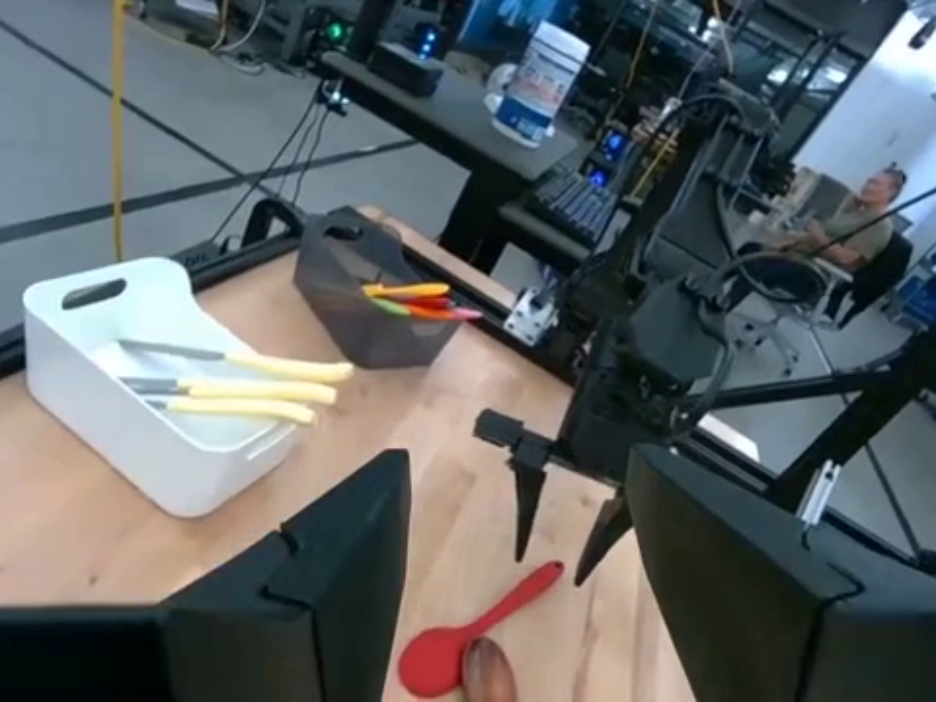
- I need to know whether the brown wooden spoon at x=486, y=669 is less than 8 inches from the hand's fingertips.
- Nope.
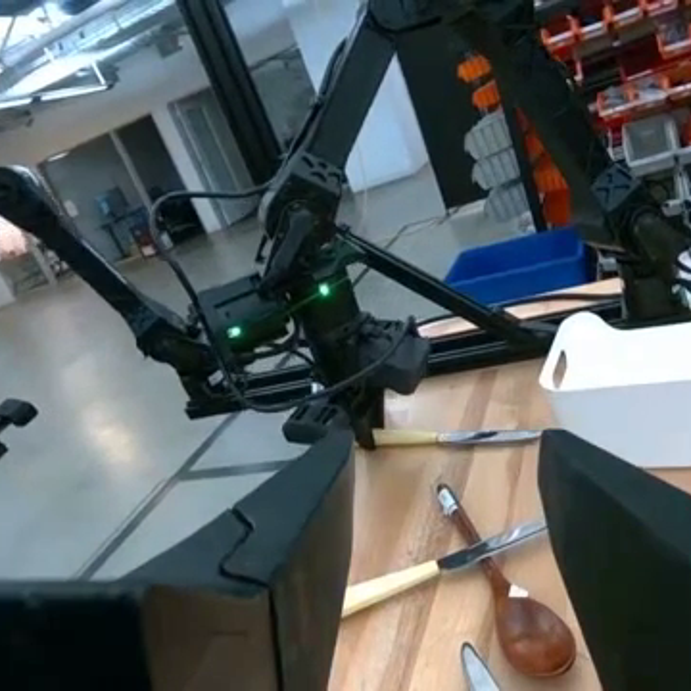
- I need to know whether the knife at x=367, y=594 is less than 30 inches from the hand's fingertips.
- Yep.
